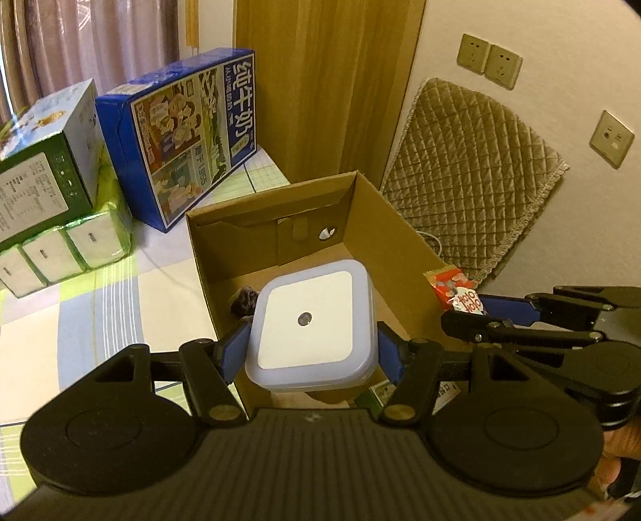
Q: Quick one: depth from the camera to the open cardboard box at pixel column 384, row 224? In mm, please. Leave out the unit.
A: 344
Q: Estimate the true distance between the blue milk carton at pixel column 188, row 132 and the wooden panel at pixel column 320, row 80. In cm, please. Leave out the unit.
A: 36.8
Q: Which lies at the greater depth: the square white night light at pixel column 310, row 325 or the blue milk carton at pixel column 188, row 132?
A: blue milk carton
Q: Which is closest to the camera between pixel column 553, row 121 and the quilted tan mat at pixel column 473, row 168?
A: pixel column 553, row 121
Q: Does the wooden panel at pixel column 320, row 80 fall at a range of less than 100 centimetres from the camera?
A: Yep.
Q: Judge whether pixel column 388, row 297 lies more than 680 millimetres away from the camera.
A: Nope.
